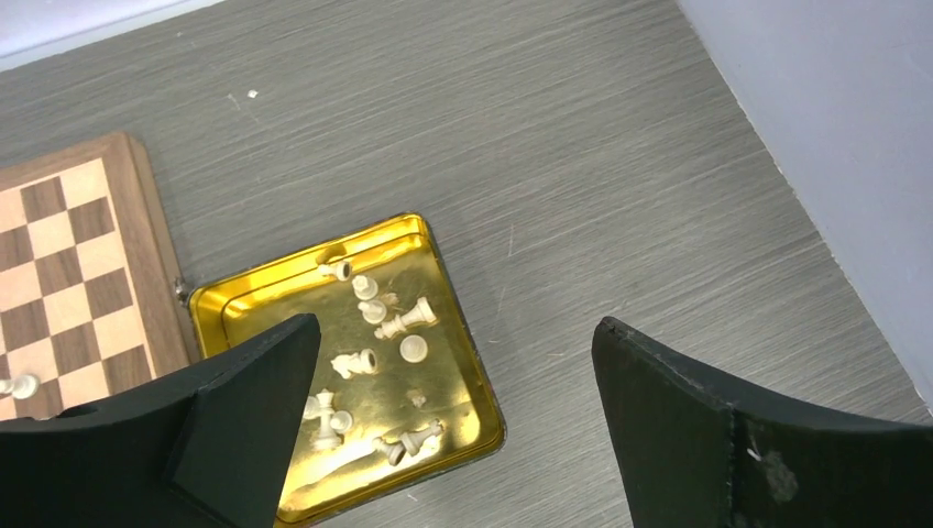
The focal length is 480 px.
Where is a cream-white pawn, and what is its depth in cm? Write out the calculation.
Position in the image: (351, 363)
Edges: (333, 369), (375, 359)
Size in pixels = √((375 - 333)² + (369 - 359)²) = 43 px
Actual size ≈ 3.2 cm
Distance = focal length × actual size / size in pixels = 480 × 3.2 / 43 = 35.7 cm
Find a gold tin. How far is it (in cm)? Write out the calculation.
Position in the image: (413, 393)
Edges: (300, 251), (392, 490)
Size in pixels = √((392 - 300)² + (490 - 251)²) = 256 px
Actual size ≈ 18.0 cm
Distance = focal length × actual size / size in pixels = 480 × 18.0 / 256 = 33.8 cm
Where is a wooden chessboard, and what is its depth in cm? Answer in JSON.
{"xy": [95, 334], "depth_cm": 33.6}
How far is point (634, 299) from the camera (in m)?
0.370
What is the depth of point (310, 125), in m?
0.406
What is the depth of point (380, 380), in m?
0.350
